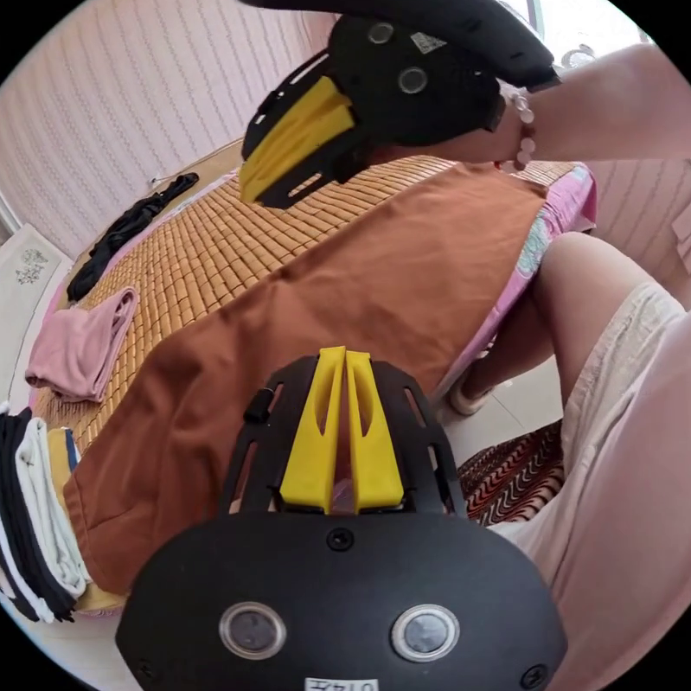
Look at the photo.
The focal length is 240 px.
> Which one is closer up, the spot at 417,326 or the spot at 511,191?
The spot at 417,326.
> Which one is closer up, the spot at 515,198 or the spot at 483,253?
The spot at 483,253.
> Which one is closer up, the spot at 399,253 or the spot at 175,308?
The spot at 399,253.
